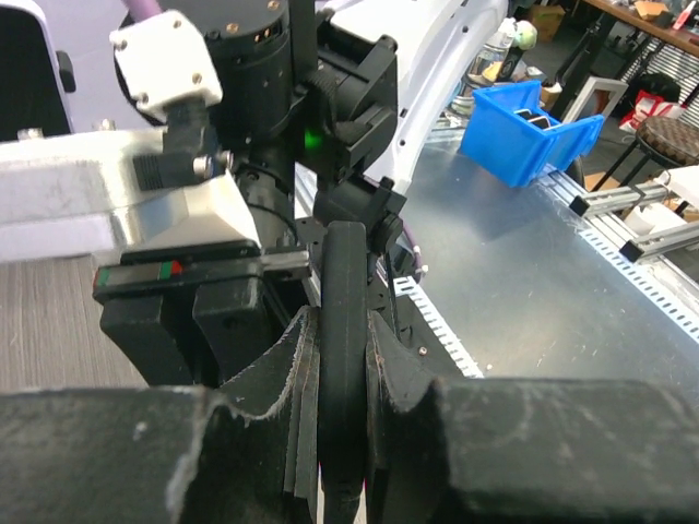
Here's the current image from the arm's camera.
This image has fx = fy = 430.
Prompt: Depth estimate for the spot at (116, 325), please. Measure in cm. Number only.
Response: 14.0

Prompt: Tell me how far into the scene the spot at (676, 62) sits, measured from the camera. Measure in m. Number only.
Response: 3.026

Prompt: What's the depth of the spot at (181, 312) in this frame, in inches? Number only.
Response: 6.1

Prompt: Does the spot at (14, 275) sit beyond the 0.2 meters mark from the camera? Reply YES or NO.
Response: YES

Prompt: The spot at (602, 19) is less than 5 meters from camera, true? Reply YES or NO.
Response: YES

